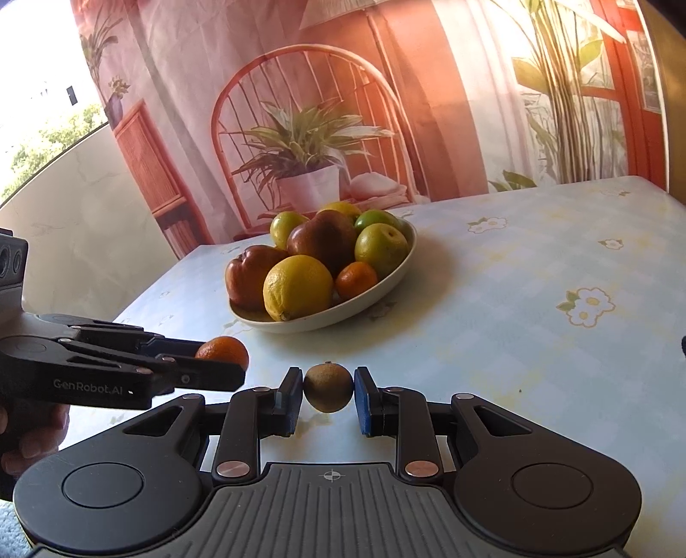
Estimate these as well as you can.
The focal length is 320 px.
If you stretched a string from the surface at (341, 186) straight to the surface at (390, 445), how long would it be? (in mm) Roughly 505 mm
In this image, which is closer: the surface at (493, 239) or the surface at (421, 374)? The surface at (421, 374)
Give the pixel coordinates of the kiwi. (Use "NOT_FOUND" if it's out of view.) (329, 387)
